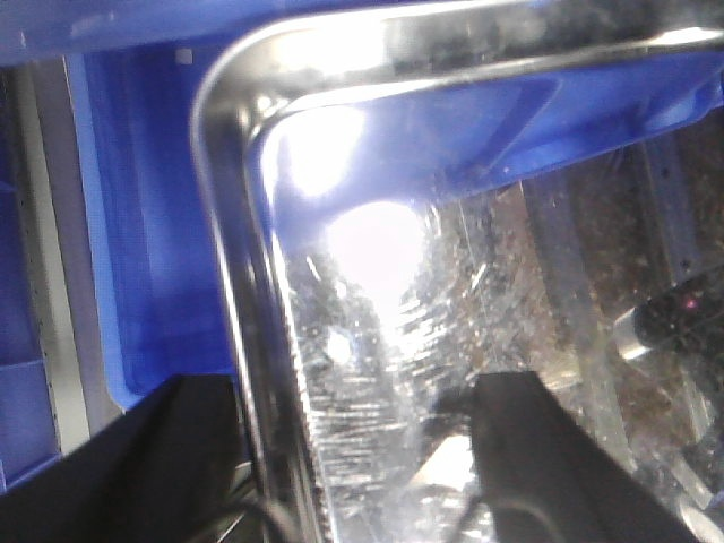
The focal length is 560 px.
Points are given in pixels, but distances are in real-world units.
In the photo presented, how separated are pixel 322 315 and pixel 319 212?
0.02 meters

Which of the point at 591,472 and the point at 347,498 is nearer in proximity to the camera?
the point at 591,472

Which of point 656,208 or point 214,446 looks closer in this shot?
point 214,446

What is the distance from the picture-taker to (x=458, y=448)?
0.12m

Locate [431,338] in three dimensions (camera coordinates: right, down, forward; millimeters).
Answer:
(20, 22, 131)

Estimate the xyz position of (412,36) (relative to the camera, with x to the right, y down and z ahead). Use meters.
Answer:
(0.011, -0.037, 0.099)

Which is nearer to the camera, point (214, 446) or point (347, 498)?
point (214, 446)

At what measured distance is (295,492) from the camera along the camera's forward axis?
112 millimetres

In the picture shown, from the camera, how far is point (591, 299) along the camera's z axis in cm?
22.0

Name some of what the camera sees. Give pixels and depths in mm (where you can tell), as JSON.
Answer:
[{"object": "blue bin wall", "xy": [148, 226]}, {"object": "tray", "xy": [373, 341], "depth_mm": 122}]

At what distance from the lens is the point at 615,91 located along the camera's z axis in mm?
153

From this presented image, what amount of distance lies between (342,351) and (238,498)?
0.03m

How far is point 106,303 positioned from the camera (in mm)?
365

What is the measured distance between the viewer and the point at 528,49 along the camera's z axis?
0.348ft

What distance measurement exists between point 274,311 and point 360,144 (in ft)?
0.12

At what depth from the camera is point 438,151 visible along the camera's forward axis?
14.2 centimetres

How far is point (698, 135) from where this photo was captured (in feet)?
0.78

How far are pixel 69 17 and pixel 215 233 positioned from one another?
4.3 centimetres
